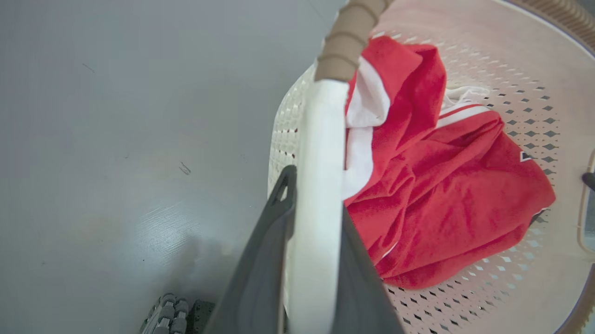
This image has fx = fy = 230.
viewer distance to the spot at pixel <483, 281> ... 21 centimetres
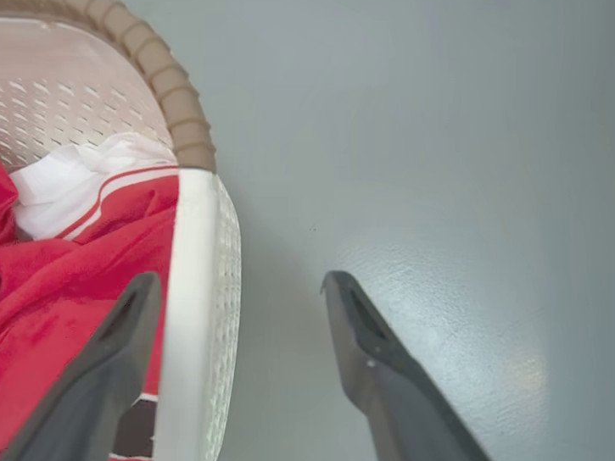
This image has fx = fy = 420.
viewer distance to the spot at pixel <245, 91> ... 26 centimetres
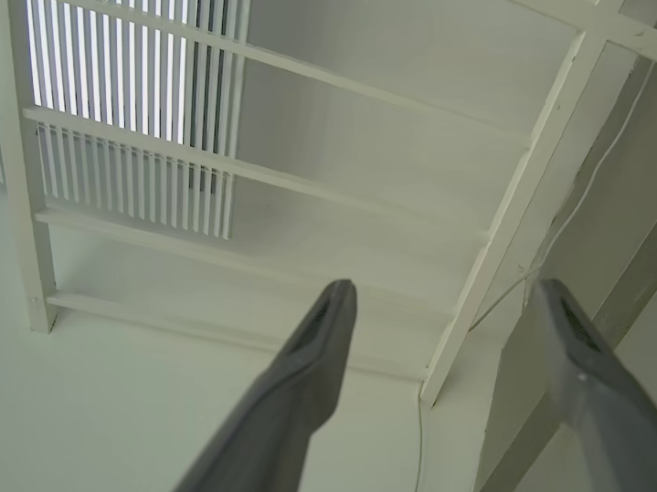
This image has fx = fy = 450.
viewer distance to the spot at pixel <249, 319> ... 106 centimetres
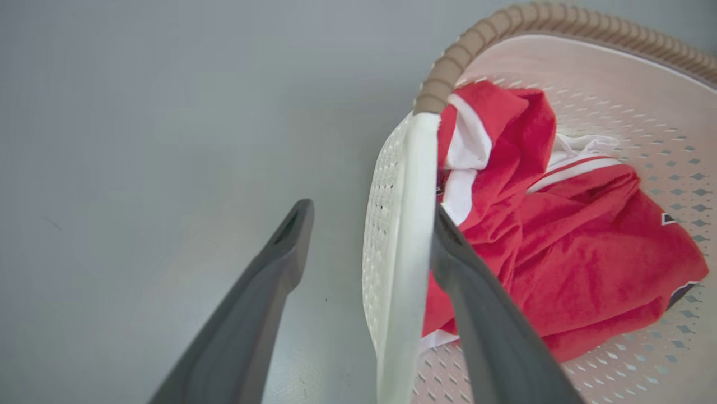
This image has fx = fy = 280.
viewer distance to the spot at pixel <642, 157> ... 20 centimetres
